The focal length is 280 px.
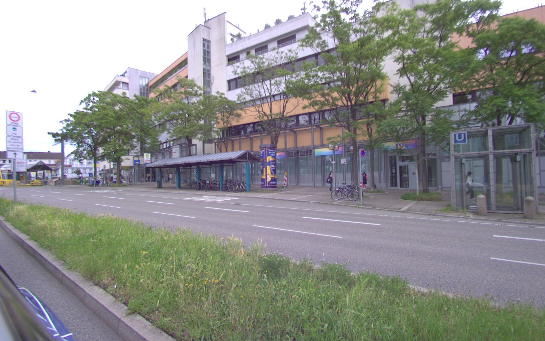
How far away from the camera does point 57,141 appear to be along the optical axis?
41.6 meters

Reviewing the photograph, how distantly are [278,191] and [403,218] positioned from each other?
50.8 ft

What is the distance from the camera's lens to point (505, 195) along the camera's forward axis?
50.8ft

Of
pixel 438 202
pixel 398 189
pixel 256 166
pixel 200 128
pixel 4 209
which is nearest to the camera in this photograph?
pixel 4 209

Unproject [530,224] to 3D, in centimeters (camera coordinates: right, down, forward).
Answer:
(890, 182, 960)

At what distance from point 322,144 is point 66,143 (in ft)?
138

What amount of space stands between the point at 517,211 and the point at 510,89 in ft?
18.5

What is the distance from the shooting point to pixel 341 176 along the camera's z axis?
30.5 m

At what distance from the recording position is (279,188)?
95.4 feet

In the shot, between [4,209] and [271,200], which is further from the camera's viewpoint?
[271,200]

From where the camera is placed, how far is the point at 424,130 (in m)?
17.8

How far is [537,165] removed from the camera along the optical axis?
1089 cm

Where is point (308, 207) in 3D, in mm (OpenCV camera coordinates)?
(2258, 2046, 15797)

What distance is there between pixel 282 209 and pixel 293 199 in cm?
457

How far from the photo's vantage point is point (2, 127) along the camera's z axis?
11.7 metres

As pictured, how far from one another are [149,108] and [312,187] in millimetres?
26752

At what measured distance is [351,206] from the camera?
1532cm

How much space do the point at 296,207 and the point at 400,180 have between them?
15.8m

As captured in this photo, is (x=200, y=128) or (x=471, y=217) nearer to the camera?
(x=471, y=217)

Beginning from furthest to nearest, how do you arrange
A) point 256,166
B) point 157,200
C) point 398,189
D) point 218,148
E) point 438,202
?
point 218,148 > point 256,166 > point 398,189 > point 157,200 > point 438,202

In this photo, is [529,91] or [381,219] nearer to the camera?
[381,219]

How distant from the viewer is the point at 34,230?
6.73 meters

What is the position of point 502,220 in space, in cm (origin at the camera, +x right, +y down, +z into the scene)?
(855, 179, 1033)
